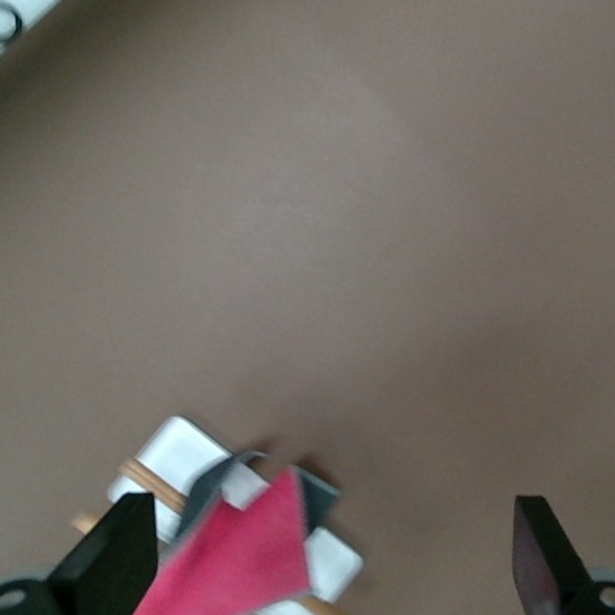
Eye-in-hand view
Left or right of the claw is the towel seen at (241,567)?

left

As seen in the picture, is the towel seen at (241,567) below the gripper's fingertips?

yes

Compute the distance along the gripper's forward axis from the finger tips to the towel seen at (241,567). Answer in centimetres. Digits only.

32.0

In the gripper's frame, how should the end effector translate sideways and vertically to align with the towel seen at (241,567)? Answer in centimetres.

10.3 left and 21.0 down

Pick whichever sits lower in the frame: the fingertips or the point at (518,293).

the fingertips

